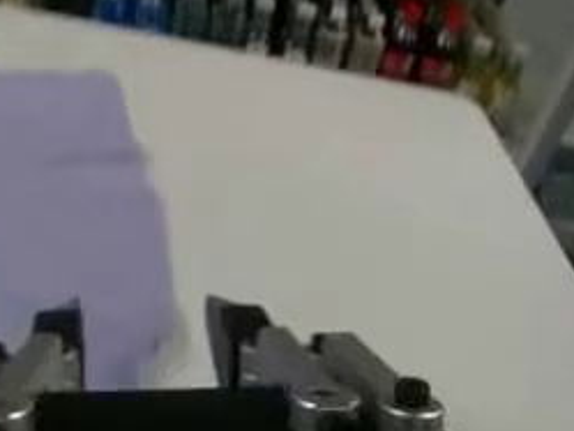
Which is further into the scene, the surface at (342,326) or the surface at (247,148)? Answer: surface at (247,148)
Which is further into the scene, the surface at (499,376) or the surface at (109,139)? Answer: surface at (109,139)
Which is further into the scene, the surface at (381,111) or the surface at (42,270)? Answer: surface at (381,111)
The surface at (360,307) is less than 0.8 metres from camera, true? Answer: Yes
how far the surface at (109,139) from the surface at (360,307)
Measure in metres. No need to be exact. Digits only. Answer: 0.20
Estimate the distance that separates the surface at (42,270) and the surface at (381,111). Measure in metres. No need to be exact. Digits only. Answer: 0.35
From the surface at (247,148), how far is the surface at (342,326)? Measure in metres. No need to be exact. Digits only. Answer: 0.18
